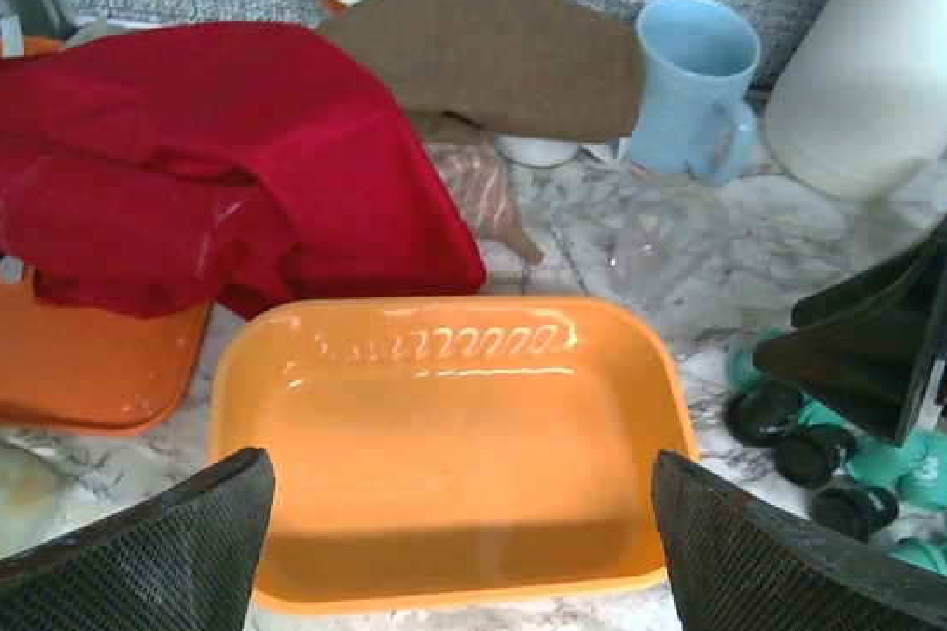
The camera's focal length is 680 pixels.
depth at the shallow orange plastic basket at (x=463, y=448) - 402 millimetres
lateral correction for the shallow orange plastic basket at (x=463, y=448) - 5 millimetres to the right
